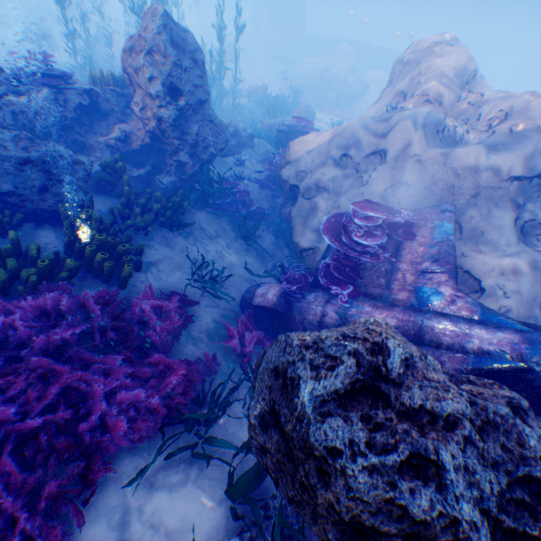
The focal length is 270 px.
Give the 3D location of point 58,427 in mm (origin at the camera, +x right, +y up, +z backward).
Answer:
(-2382, -1764, -3043)

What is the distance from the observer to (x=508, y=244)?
16.8 ft

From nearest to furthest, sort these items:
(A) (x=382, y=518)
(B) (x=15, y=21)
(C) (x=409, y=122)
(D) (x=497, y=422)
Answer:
(A) (x=382, y=518)
(D) (x=497, y=422)
(C) (x=409, y=122)
(B) (x=15, y=21)

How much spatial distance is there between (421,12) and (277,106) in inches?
1887

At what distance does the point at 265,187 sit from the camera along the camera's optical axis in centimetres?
1034

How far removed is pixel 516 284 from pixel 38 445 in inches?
285

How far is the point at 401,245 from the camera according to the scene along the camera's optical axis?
198 inches

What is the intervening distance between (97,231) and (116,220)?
1.12 m

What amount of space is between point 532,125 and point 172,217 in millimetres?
8124

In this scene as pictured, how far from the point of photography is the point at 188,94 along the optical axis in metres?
7.26

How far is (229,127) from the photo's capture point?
11.4 metres

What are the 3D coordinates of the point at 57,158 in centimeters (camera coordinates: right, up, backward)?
(-424, 223, -538)

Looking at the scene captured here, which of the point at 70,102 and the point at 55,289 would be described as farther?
the point at 70,102

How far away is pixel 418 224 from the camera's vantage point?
16.6 ft

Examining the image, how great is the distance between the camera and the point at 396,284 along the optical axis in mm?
4570

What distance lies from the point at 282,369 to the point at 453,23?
7498 cm

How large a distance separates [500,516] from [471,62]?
11988 millimetres

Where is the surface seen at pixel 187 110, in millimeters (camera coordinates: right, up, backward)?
(-2265, 4358, -7359)

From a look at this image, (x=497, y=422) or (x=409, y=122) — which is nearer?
(x=497, y=422)

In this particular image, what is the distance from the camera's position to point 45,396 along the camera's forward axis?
122 inches

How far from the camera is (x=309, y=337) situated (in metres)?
2.74

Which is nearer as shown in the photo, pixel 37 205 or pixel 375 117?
pixel 37 205

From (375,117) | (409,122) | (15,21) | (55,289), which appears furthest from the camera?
(15,21)
